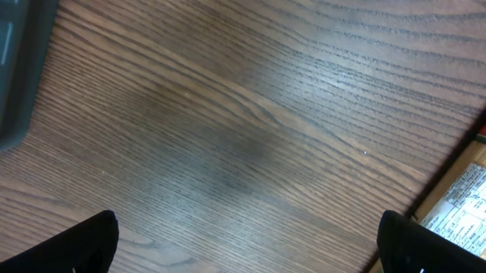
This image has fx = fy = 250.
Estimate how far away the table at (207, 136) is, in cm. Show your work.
True size ≈ 35.1 cm
Edges: (26, 136), (459, 136)
Apparent size = 459 - 26 = 433 px
Distance from the camera = focal length * true size / apparent size = 250 * 35.1 / 433 = 20.3 cm
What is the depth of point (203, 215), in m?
0.22
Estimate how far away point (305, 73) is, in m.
0.18
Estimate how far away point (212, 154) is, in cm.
20.2
